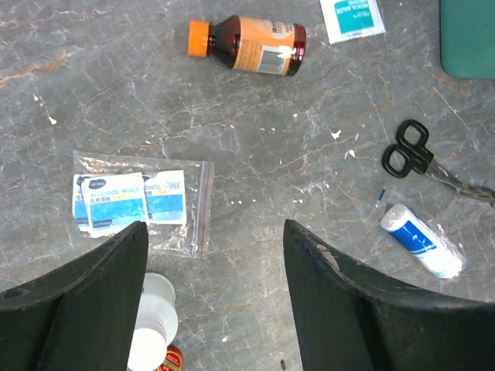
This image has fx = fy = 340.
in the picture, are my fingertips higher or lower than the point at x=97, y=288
The fingertips are higher in the picture.
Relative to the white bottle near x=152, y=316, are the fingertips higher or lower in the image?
In the image, the fingertips appear higher than the white bottle near x=152, y=316.
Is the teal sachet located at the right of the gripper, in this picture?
Yes.
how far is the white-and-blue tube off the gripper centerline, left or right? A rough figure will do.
Estimate: 0.19 m right.
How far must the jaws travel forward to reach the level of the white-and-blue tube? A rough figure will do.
0.08 m or so.
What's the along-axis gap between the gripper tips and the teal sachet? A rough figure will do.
Around 0.26 m forward.
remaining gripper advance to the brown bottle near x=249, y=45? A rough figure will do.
0.19 m from the fingertips.
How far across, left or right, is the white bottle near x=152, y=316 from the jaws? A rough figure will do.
It comes to 0.04 m left.
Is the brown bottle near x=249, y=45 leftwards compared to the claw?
No.
